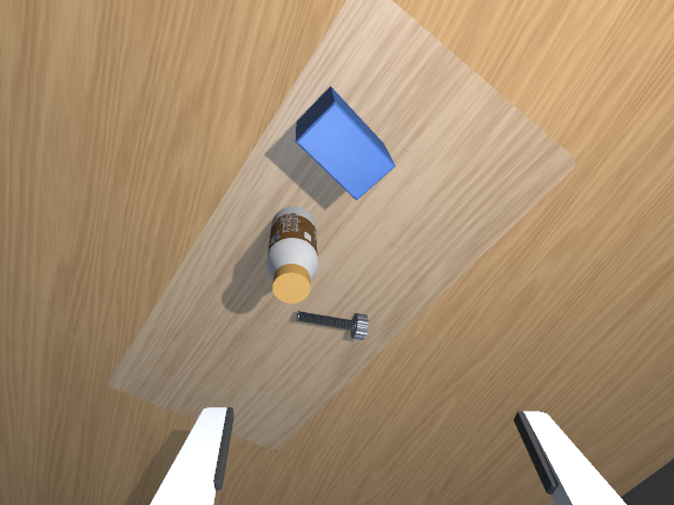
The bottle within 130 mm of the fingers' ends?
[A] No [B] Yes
A
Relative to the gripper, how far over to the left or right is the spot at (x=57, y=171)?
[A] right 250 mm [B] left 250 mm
B
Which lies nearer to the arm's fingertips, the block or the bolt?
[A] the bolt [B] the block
B
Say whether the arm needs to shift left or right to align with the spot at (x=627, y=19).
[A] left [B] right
B
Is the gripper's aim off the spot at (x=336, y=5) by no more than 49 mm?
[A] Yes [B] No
B
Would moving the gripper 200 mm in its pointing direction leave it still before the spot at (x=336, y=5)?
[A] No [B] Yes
B
